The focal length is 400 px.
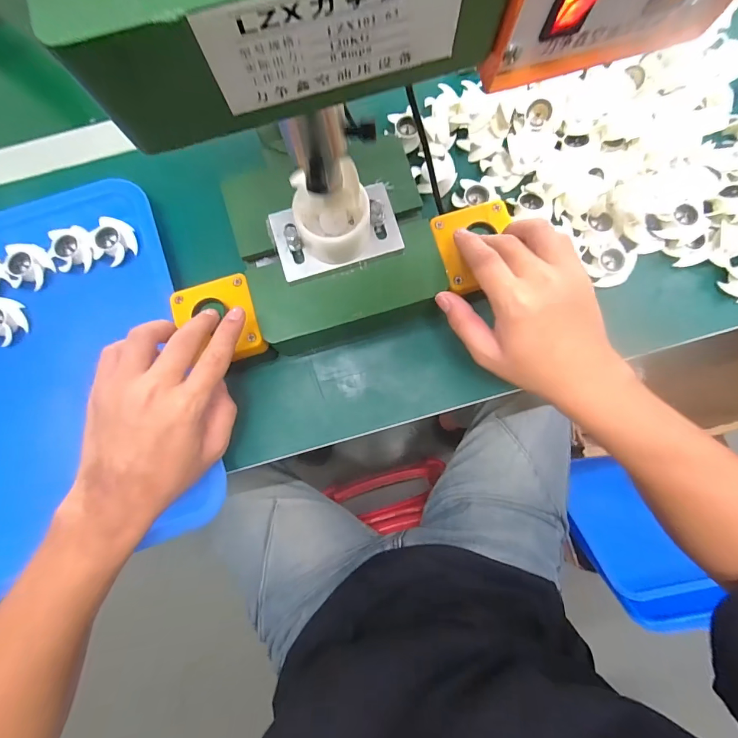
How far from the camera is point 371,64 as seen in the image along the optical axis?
119 millimetres

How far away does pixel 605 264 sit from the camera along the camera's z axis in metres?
0.385

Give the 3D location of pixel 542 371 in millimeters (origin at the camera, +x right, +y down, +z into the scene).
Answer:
(120, 2, 276)

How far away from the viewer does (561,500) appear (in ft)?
1.738

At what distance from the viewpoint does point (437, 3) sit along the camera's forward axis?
106 mm

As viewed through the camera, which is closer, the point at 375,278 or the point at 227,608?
the point at 375,278

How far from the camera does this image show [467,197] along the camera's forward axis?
388 millimetres

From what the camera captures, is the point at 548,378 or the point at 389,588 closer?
the point at 548,378

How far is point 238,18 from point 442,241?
0.263 m

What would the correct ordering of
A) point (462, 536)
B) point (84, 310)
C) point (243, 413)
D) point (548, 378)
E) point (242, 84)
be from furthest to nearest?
1. point (462, 536)
2. point (84, 310)
3. point (243, 413)
4. point (548, 378)
5. point (242, 84)

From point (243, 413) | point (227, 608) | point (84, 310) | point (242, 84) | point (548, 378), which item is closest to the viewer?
point (242, 84)

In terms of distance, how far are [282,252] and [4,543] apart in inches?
15.14

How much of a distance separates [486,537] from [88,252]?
20.95 inches

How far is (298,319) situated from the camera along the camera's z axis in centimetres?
32.8

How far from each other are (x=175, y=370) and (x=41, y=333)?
9.13 inches

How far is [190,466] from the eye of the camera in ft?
0.925

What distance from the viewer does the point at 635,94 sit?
38.5 cm

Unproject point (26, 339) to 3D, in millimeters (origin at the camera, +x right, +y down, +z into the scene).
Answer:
(-335, -29, 391)

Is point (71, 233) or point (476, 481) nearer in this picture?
point (71, 233)

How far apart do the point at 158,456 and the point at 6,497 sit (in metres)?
0.263

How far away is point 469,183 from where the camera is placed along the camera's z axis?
0.386m

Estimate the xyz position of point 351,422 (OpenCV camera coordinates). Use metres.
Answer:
(-0.016, 0.050, 0.375)

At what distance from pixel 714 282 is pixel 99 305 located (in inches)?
24.01
